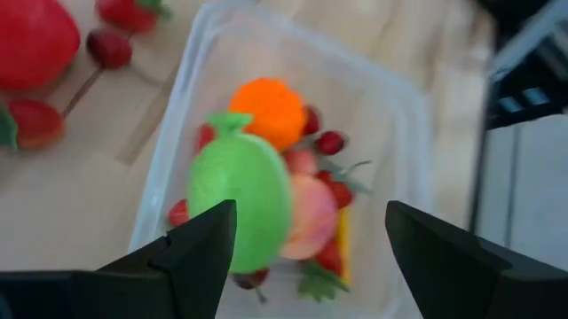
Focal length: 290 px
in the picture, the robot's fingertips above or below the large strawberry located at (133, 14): below
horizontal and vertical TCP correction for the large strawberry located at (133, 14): 4.1 inches left; 3.2 inches up
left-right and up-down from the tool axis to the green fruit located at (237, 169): 1.4 inches left; 0.1 inches up
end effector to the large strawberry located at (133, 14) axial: 3.8 inches
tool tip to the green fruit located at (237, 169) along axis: 1.5 inches
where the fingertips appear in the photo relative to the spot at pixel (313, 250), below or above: above
